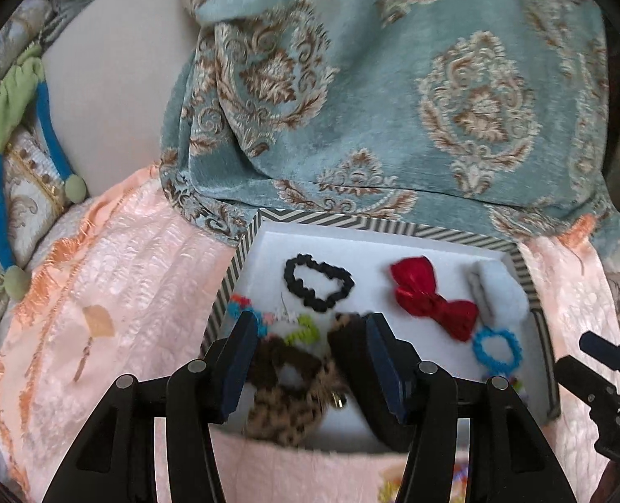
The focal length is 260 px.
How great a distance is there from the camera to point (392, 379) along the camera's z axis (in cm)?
7.5

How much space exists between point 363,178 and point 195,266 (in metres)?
0.238

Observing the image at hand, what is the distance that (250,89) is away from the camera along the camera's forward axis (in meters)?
0.275

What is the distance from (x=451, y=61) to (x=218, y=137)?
1.114 feet

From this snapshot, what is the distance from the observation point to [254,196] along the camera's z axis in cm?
32.8

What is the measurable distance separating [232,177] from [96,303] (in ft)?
0.844

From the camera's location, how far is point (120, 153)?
1.297ft

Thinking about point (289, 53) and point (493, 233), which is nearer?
point (289, 53)

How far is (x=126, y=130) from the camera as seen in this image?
1.190 ft

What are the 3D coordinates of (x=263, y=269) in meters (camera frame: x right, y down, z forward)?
(-0.049, 0.019, 0.266)

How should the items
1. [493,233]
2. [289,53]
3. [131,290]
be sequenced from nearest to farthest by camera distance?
[131,290] < [289,53] < [493,233]

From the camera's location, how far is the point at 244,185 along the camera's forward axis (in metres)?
0.334

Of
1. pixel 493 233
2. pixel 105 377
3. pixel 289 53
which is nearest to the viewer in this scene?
pixel 105 377

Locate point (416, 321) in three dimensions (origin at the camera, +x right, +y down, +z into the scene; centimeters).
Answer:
(10.2, 6.7, 22.5)

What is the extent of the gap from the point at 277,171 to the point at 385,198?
5.97 inches

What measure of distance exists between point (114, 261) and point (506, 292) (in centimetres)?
47.1

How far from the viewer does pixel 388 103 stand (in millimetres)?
282

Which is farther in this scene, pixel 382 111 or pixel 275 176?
pixel 275 176

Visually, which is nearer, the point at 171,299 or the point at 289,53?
the point at 171,299

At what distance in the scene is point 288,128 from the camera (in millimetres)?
321

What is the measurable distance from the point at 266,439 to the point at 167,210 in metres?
0.331

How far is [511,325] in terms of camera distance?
0.211 meters

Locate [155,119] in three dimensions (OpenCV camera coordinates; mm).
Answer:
(-276, -240, 352)
